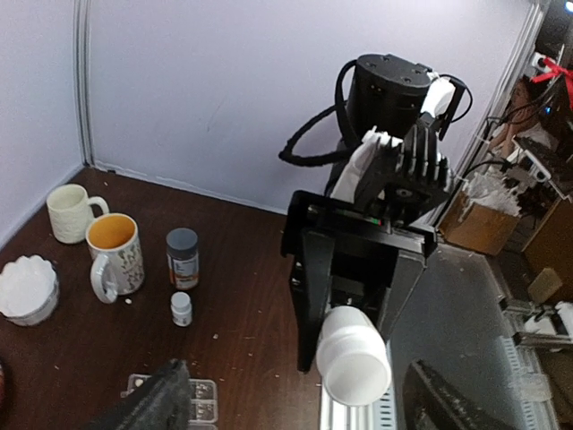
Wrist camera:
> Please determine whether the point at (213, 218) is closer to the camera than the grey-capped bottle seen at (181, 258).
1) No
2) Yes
1
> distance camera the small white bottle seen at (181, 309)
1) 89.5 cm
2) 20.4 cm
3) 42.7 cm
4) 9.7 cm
3
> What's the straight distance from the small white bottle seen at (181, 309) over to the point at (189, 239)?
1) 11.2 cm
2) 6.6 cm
1
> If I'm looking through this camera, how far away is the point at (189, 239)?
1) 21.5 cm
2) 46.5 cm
2
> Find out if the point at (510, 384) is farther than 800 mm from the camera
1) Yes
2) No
2
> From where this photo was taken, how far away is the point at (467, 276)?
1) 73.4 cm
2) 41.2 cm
1
